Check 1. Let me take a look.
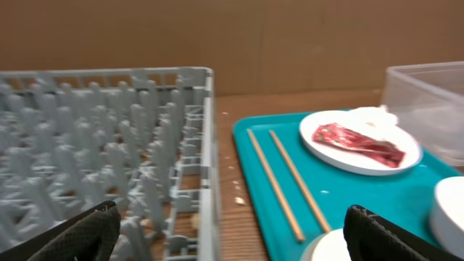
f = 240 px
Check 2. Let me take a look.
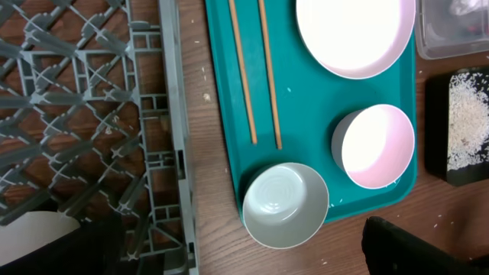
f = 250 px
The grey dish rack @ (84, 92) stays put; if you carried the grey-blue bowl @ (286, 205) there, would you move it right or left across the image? left
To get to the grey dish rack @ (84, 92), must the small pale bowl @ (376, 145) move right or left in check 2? left
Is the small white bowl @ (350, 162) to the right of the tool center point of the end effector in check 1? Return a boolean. true
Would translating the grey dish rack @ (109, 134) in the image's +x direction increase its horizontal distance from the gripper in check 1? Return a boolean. false
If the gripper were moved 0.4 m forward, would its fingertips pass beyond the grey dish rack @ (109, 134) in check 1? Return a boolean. true
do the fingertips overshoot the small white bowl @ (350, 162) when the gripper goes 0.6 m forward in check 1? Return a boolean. true
